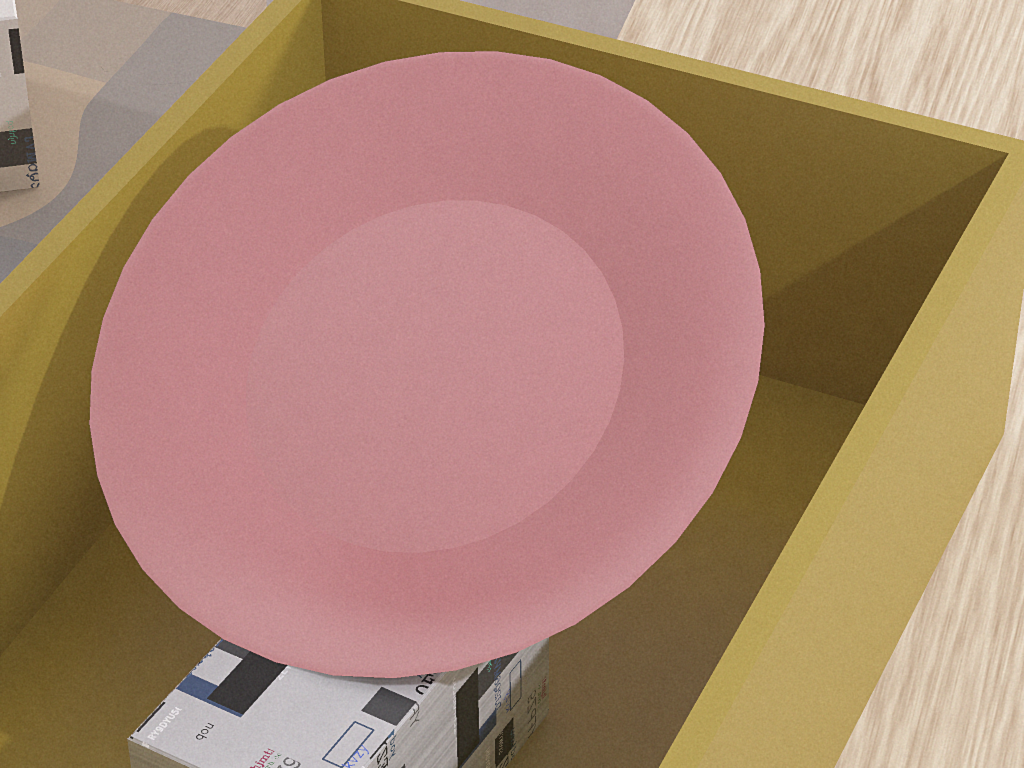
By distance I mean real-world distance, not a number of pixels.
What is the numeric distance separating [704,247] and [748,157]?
12.6 cm

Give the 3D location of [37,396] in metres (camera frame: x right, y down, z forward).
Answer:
(-0.144, 0.004, 0.888)

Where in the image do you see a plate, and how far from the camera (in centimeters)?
(426,364), 85.9 centimeters

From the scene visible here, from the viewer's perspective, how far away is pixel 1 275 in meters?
1.06

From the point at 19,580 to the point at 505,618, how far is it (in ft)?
0.61

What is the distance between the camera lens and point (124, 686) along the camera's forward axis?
901 mm

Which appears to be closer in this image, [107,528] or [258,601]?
[258,601]

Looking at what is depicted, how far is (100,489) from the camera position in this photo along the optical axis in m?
0.94

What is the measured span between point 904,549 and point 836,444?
0.10 m

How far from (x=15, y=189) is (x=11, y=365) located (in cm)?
24.8

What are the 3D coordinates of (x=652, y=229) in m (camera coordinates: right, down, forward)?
(0.041, -0.045, 0.852)

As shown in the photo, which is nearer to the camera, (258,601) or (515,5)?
(258,601)

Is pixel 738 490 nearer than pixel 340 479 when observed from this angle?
No

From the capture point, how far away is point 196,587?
32.67 inches

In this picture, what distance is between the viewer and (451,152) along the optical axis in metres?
0.88

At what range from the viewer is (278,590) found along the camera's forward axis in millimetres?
828

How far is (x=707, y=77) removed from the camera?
94.7 centimetres

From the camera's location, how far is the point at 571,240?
866mm
